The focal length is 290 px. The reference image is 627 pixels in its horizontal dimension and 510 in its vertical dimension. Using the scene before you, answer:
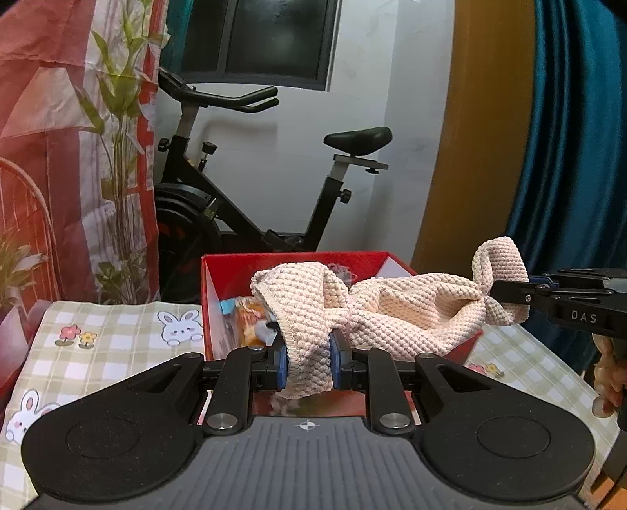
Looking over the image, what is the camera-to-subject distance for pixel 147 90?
65.3 centimetres

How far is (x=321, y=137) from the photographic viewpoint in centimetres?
121.6

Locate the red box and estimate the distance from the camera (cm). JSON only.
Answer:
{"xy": [220, 283], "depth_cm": 40.8}

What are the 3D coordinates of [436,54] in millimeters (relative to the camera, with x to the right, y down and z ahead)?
(425, -701, 720)

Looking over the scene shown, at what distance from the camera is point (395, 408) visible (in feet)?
0.21

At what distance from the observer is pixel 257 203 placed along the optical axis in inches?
51.32

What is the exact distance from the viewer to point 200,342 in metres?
0.41

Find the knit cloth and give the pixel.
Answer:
[412, 314]

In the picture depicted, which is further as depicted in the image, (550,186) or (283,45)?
(283,45)

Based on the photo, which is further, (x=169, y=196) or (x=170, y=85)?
(x=169, y=196)

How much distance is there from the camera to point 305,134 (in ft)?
3.95

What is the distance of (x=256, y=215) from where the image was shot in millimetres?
1325

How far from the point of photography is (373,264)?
1.590 feet

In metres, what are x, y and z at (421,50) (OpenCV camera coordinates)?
(0.419, -0.800, 0.816)

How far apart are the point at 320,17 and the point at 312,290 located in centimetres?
152.0

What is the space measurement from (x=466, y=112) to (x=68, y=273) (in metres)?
1.05

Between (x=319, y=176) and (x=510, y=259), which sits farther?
(x=319, y=176)

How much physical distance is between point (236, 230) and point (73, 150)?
0.70m

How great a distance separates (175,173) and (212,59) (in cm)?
68.4
